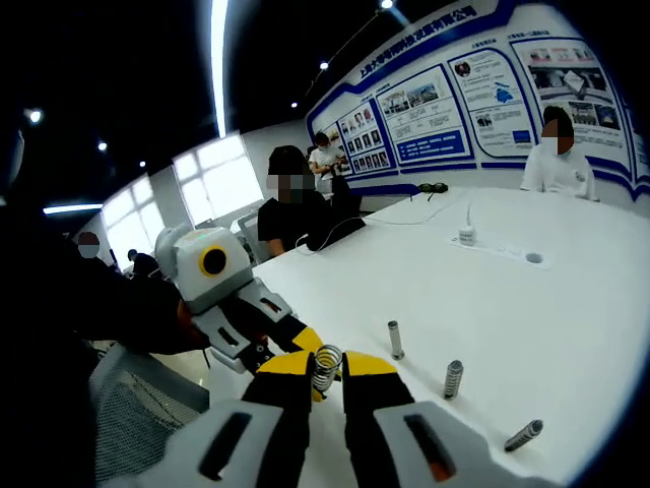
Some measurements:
Of point <367, 102> and point <216, 196>, which sits deeper in the scene?
Answer:
Point <216, 196>
Work out how far point <193, 206> is from the camera's viewpoint.
Answer:
Around 12.9 feet
Identify the one closer to the camera: point <493, 271> or point <152, 230>.
Answer:
Point <493, 271>
Give me the depth of point <228, 83>.
Answer:
Around 7.6 feet
What is the distance between the camera and point <248, 170>?
Answer:
Around 14.0 feet
